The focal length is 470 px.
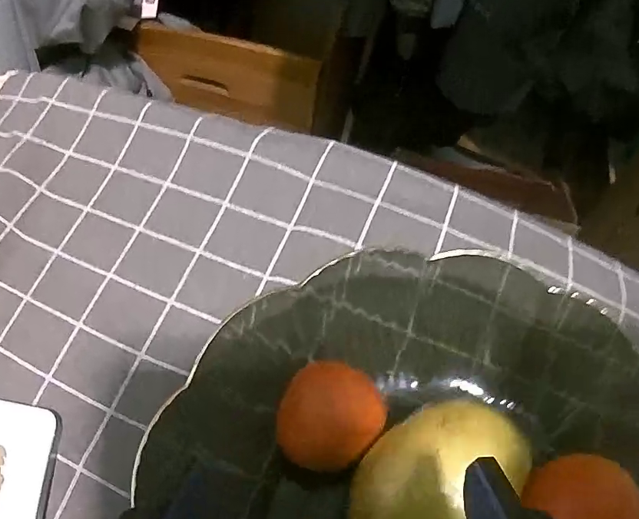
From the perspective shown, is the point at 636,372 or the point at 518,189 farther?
the point at 518,189

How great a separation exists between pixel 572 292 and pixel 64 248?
0.292 meters

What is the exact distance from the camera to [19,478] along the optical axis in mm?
163

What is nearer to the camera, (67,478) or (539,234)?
(67,478)

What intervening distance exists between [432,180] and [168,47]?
59.9cm

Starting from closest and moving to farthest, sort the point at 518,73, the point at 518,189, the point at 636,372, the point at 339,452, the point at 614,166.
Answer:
the point at 339,452 < the point at 636,372 < the point at 518,73 < the point at 614,166 < the point at 518,189

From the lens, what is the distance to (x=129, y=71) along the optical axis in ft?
2.205

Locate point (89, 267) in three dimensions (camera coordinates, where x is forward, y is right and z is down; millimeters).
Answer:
(239, -127, 1)

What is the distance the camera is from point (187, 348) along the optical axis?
223mm

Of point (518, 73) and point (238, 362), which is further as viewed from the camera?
point (518, 73)

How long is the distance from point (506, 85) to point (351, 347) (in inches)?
13.43

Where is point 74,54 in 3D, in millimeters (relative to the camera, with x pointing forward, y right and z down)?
(565, -345, -308)

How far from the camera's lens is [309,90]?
0.660 meters

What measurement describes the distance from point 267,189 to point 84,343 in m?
0.131

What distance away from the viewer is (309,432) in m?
0.164

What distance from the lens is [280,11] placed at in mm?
687

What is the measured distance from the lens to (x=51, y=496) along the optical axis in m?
0.170

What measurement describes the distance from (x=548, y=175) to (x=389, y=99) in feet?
0.915

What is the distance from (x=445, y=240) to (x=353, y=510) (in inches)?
6.25

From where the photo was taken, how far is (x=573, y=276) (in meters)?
0.250

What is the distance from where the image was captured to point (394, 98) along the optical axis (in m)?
0.667

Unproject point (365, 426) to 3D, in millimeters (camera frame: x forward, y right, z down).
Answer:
(165, 17, 61)

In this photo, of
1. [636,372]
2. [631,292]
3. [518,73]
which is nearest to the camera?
[636,372]
